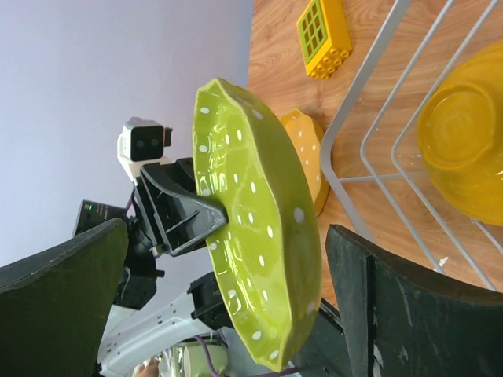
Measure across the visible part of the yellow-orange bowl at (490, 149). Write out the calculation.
Real span: about 11.9 cm
Edge pixels: (489, 44), (498, 226)
Span in pixels = sqrt((498 - 489)^2 + (226 - 44)^2) = 182 px
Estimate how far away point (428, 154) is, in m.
0.233
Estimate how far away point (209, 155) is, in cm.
29.3
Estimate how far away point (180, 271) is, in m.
0.868
